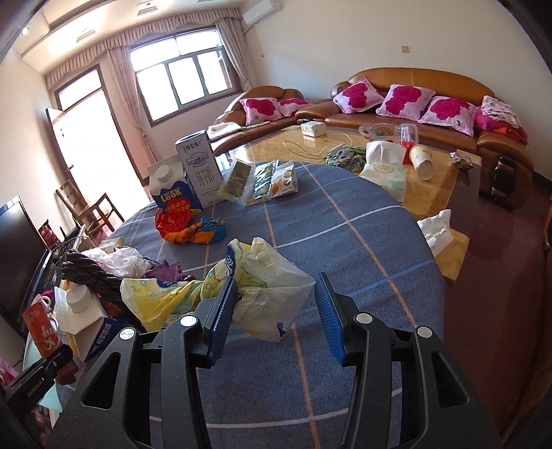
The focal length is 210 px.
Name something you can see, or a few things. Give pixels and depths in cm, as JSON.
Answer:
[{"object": "counter", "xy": [345, 235], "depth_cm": 22.6}, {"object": "crumpled plastic bag", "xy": [266, 297], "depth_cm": 10.9}]

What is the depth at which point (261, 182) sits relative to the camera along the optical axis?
0.374 meters

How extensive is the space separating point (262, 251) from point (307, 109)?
2318 millimetres

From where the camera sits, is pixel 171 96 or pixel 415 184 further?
pixel 171 96

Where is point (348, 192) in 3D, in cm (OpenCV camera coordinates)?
(10.7, -4.8, 28.3)

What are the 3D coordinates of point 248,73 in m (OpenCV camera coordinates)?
(-0.469, -2.972, 3.335)

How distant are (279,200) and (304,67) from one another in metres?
3.250

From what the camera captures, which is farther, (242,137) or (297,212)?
(242,137)

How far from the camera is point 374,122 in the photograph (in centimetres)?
143.7

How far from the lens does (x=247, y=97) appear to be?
2483 millimetres

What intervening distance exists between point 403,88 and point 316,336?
2.146m

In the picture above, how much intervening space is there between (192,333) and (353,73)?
294.6 centimetres

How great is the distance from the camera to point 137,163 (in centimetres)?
291.2

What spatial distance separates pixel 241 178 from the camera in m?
0.389

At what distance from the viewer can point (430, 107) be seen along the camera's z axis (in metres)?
1.168

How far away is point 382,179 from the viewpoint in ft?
1.613

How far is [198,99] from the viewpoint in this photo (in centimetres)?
317.0

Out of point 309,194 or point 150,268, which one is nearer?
point 150,268
